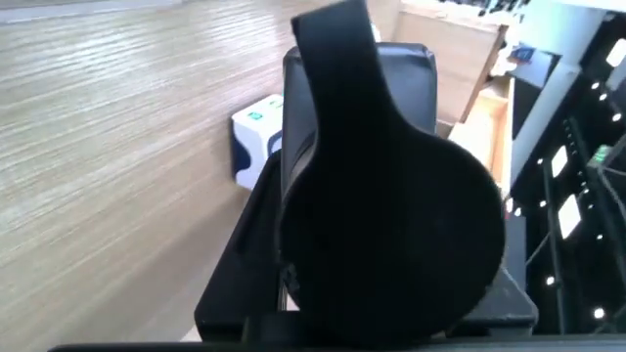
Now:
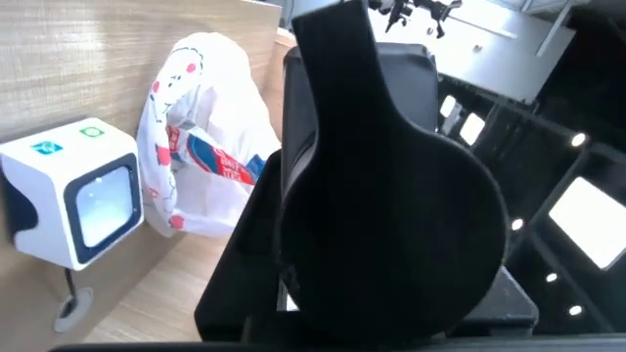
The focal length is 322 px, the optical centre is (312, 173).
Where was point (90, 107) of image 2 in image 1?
[270, 87]
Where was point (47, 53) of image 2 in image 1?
[253, 53]
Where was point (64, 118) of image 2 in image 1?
[258, 96]
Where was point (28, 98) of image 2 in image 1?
[244, 84]
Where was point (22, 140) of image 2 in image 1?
[242, 111]
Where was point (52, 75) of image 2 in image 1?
[254, 67]
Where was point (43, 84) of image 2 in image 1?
[250, 74]
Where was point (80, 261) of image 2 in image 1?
hidden
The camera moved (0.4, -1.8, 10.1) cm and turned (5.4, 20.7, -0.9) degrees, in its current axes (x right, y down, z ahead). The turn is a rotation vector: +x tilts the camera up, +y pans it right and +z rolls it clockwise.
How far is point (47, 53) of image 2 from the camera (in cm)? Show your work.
In image 1: (253, 53)
Lens distortion: small
Without the rotation = (253, 53) rotated by (-5.4, -20.7, 0.9) degrees = (124, 70)
Disparity in x = 124 - 47 = 77 px
Pixels from centre = 124 - 312 = -188 px
Depth = (focal length · move right - pixels from centre · move ahead) / disparity = (322 · 0.4 - (-188) · 10.1) / 77 = (128.8 - (-1898.8)) / 77 = 2027.6 / 77 = 26.3 cm
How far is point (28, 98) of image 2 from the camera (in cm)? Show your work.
In image 1: (244, 84)
Lens distortion: small
Without the rotation = (244, 84) rotated by (-5.4, -20.7, 0.9) degrees = (111, 103)
Disparity in x = 111 - 28 = 83 px
Pixels from centre = 111 - 312 = -201 px
Depth = (focal length · move right - pixels from centre · move ahead) / disparity = (322 · 0.4 - (-201) · 10.1) / 83 = (128.8 - (-2030.1)) / 83 = 2158.9 / 83 = 26.0 cm
